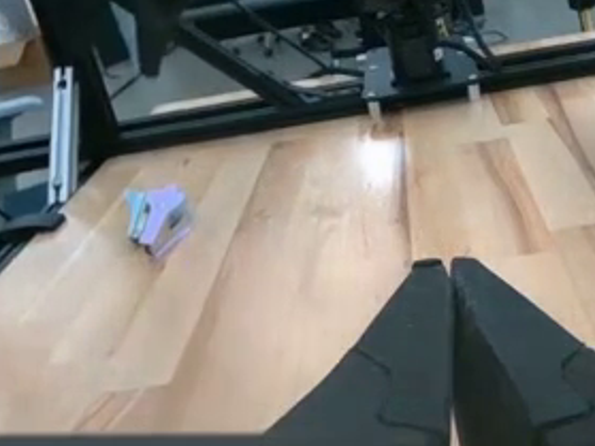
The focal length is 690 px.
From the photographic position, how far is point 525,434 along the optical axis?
2.64 inches

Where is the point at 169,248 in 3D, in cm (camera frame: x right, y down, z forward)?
(-9.8, 1.9, 56.5)

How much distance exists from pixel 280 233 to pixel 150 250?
0.323 ft

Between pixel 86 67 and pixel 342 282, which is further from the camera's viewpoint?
pixel 86 67

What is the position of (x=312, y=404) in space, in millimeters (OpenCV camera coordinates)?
(2, 16, 64)

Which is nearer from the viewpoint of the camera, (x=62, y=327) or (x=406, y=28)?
(x=62, y=327)

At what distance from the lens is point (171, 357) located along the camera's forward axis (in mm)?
429

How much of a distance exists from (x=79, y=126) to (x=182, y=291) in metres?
0.357

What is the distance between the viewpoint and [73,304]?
1.707 feet

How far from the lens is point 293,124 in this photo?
2.503 feet

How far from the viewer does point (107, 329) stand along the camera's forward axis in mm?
479

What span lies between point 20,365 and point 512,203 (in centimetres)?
34.5

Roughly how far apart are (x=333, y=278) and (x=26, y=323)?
8.54 inches

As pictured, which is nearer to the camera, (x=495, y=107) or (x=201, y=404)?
(x=201, y=404)

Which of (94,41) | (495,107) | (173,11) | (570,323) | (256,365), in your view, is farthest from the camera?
(94,41)

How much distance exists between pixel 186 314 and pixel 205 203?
176 millimetres

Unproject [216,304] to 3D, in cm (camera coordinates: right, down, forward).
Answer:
(-5.1, 5.2, 47.2)

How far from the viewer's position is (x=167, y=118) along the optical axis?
82.6cm

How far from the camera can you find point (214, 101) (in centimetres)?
83.7

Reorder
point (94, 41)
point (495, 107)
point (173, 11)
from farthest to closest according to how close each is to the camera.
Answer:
point (94, 41) → point (495, 107) → point (173, 11)

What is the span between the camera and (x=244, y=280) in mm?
492

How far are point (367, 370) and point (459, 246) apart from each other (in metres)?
0.405

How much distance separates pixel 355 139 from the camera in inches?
26.95
